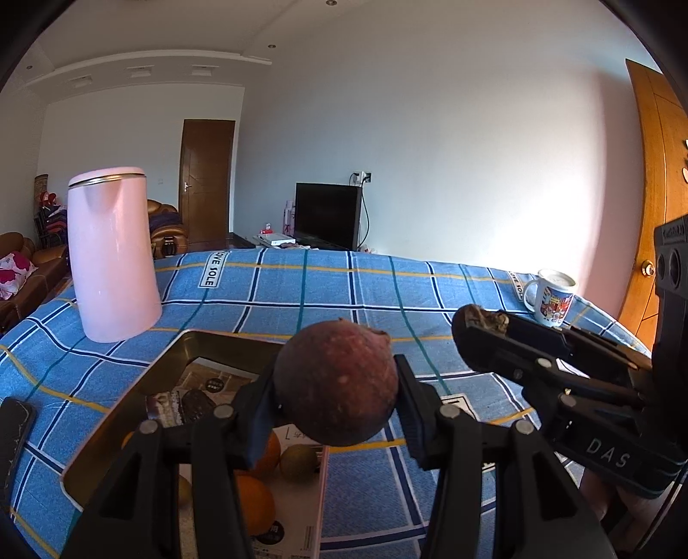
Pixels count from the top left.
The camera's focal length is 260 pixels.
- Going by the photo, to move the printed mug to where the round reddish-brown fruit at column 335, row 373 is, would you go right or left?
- Left.
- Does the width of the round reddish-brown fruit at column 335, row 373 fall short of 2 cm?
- No.
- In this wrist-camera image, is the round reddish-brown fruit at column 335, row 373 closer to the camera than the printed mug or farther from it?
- Closer.
